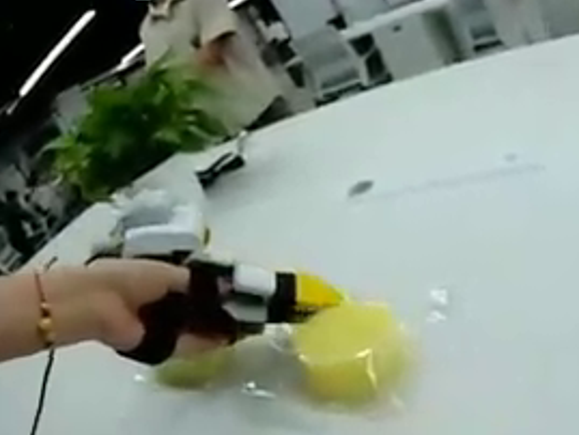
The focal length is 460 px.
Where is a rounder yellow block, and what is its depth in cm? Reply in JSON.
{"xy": [351, 347], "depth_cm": 30.1}
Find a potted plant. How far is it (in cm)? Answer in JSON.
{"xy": [151, 117], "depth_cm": 81.8}
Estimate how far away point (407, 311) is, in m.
0.359
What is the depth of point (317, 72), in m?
3.299
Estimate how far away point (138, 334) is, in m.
0.329
